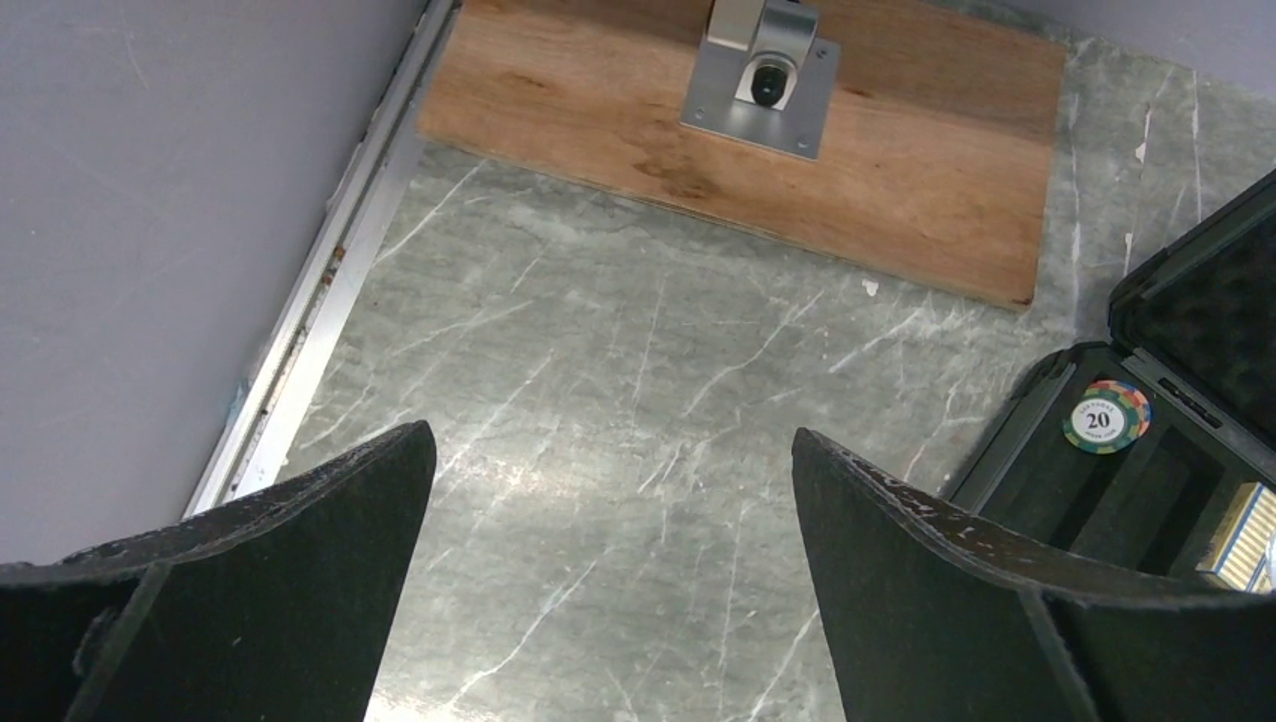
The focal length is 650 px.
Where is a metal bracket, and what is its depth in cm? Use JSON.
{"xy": [763, 75], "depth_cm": 41.5}
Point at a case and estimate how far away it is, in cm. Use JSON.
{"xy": [1127, 507], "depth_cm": 38.5}
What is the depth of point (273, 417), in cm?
41.3
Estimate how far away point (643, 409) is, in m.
0.418
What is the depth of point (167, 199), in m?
0.324
